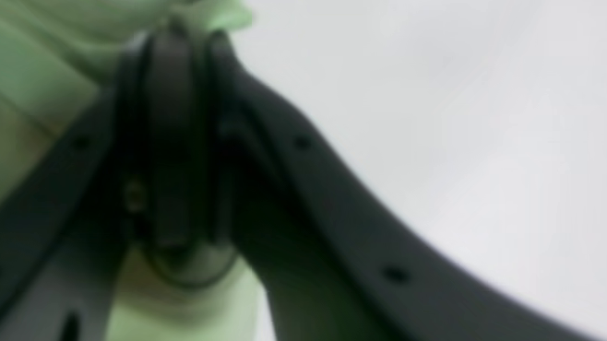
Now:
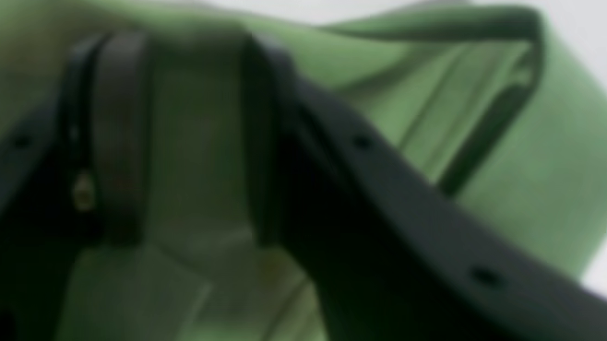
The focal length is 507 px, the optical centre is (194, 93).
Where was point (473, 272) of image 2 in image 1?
on the gripper
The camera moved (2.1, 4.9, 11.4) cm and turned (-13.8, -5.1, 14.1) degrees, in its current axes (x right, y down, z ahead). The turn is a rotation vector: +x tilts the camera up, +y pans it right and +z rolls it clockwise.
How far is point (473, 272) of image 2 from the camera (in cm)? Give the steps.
Same point in image 1: it moves with the camera, so can't triangulate
Depth ≈ 5.6 cm
